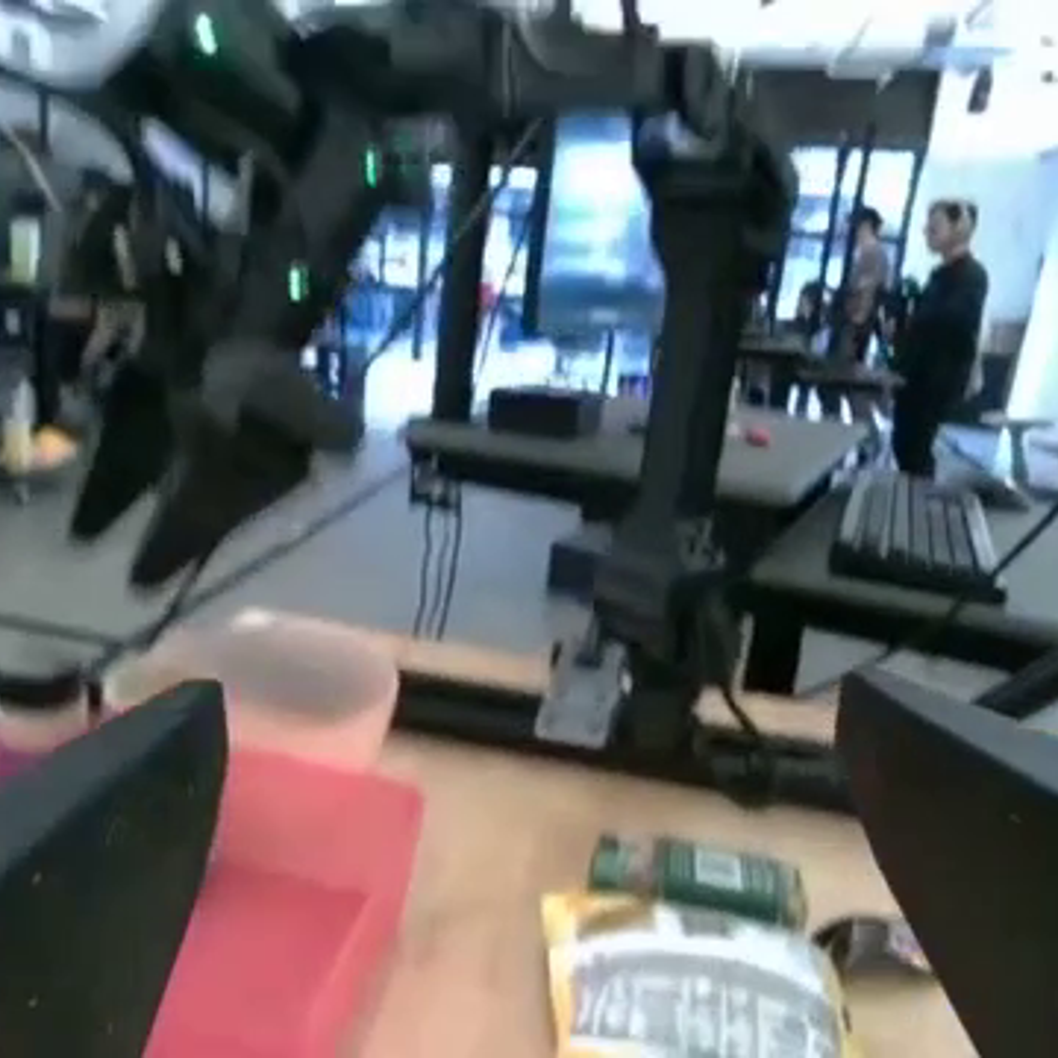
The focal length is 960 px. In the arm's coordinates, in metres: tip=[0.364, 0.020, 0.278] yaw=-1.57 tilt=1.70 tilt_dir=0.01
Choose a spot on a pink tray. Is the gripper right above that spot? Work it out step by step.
Pink tray: at (295, 927)
Going straight down, the gripper lands: below the picture
Gap right in the picture ≈ -0.061 m
Gap up in the picture ≈ 0.329 m
Picture right, in the arm's axes = (cos(yaw), sin(yaw)) = (cos(-1.57), sin(-1.57)) = (0.001, -1.000)
Picture up, in the arm's axes = (-sin(yaw), cos(yaw)) = (1.000, 0.001)
Move = gap right × picture right + gap up × picture up = -0.061 × (0.001, -1.000) + 0.329 × (1.000, 0.001) = (0.329, 0.061) m
Goal = tip + move = (0.364, 0.020) + (0.329, 0.061) = (0.693, 0.081) m
Length of the move = √(0.329² + 0.061²) = 0.335 m
Lined up (within 0.02 m)? 0.335 ≥ 0.02, so no
